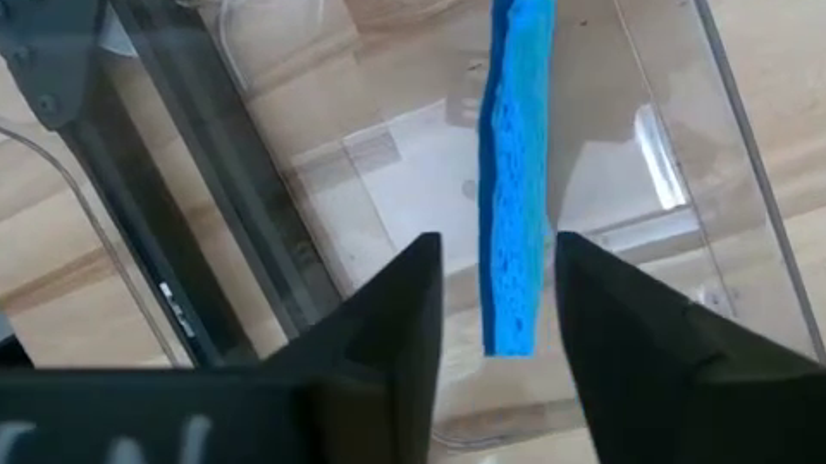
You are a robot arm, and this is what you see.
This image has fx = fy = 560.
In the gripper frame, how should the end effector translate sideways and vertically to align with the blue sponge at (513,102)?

0.6 centimetres right, then 2.2 centimetres up

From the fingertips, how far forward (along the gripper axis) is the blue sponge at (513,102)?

approx. 4.3 centimetres

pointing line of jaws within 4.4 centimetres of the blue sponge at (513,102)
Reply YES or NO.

YES

